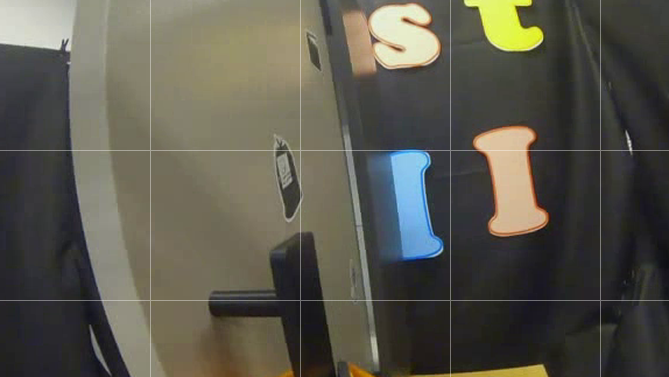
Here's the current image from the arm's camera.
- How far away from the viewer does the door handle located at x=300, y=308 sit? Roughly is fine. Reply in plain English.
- The door handle located at x=300, y=308 is at a depth of 10 centimeters.
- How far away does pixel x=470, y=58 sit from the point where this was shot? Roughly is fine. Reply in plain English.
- Looking through the camera, pixel x=470, y=58 is about 90 centimeters away.
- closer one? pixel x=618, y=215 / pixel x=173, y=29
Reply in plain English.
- In this photo, of pixel x=618, y=215 and pixel x=173, y=29, the one closer to the camera is pixel x=173, y=29.
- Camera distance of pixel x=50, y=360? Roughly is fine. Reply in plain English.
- The estimated depth of pixel x=50, y=360 from the camera is 64 centimeters.
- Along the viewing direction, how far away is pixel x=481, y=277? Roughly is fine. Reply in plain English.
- In this image, the depth of pixel x=481, y=277 is roughly 88 centimeters.
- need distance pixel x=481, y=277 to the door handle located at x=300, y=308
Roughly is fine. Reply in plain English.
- The 3D distance between pixel x=481, y=277 and the door handle located at x=300, y=308 comes to 89 centimeters.
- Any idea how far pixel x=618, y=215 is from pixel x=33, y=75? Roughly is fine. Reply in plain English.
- Straight-line distance, pixel x=618, y=215 to pixel x=33, y=75: 160 centimeters.
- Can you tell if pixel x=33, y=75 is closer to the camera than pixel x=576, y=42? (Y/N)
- Y
